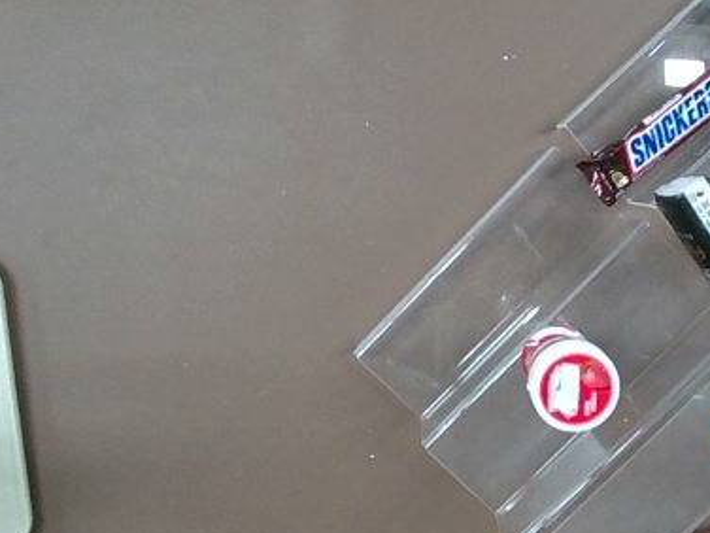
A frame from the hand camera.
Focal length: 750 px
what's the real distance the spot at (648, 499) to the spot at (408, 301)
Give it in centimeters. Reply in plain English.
Around 23.6 centimetres.
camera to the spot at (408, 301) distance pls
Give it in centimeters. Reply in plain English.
Estimated at 59.9 centimetres.
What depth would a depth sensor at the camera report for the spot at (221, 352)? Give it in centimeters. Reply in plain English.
Somewhere near 62.7 centimetres.
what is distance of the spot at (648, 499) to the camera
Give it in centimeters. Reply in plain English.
Looks like 50.8 centimetres.
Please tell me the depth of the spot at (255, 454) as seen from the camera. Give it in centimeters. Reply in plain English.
I'd say 63.0 centimetres.
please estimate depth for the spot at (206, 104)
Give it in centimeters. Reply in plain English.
Somewhere near 61.2 centimetres.
